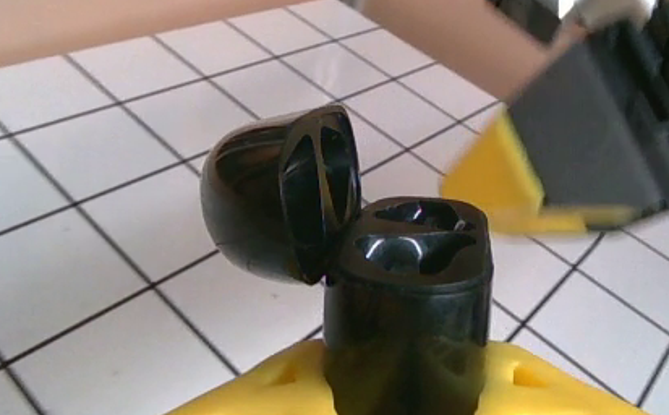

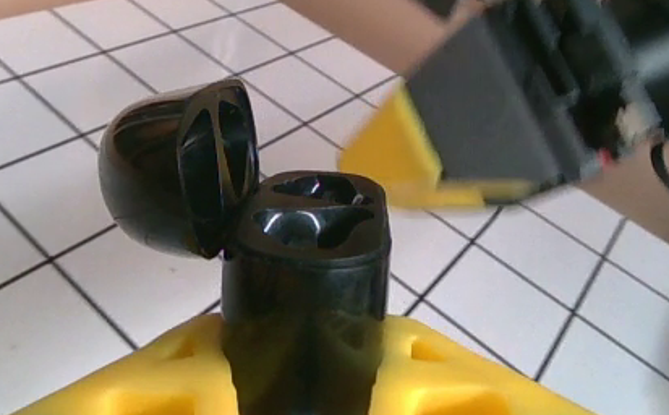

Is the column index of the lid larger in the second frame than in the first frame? no
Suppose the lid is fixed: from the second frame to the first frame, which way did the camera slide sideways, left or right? left
